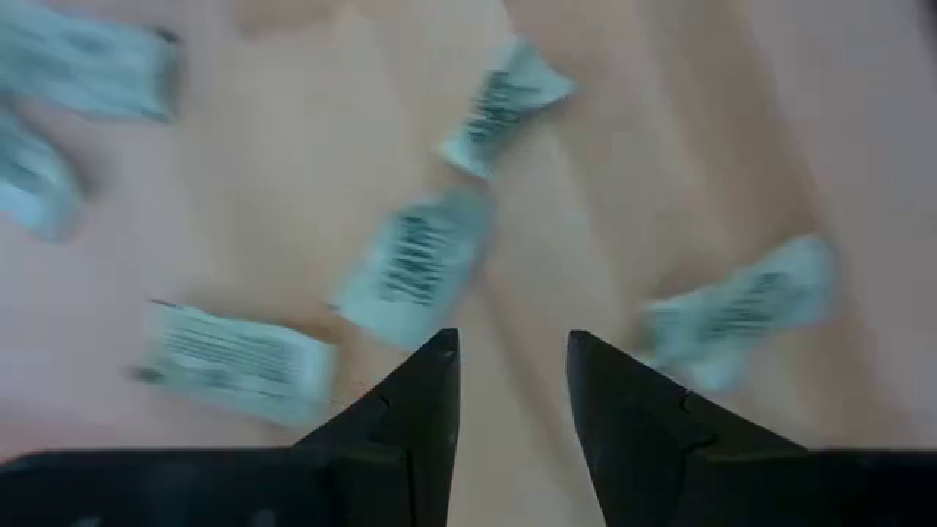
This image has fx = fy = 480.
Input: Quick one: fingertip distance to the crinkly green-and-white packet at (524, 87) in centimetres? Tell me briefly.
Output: About 9.3 centimeters straight-line.
